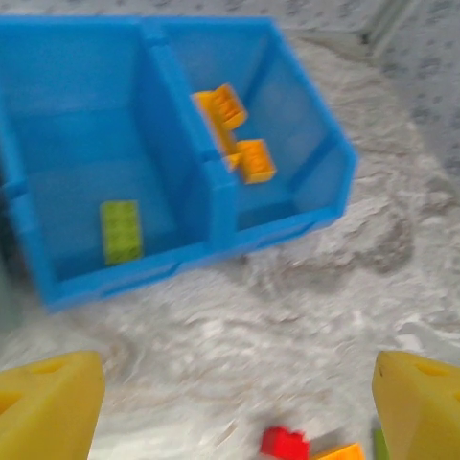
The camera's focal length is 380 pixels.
1. Tell me: which way should the gripper move sideways to avoid the green brick at (x=121, y=231), left or right?
[a] left [b] right
[b] right
2. To get the red brick at (x=284, y=444) over to the green brick at (x=121, y=231), would it have to go right or left in the image?
[a] right [b] left
[b] left
3. The blue bin at (x=127, y=273) is the destination. Which way should the red brick at (x=284, y=444) be pushed: left or right?
[a] left [b] right
[a] left
4. Would moving the gripper ahead by 40 cm carry its fingertips past the green brick at (x=121, y=231)?
[a] Yes [b] No
[a] Yes
